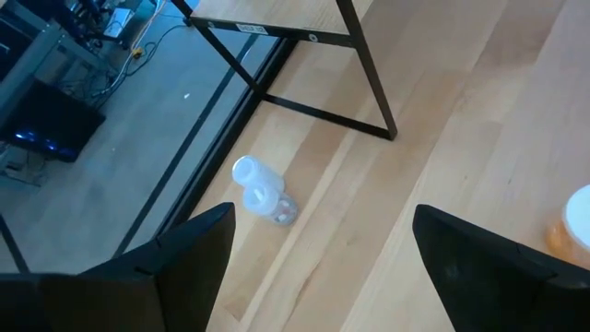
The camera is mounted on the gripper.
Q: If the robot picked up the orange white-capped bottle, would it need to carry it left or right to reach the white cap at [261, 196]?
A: left
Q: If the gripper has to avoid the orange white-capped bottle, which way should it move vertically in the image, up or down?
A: up
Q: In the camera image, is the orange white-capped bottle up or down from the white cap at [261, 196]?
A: down
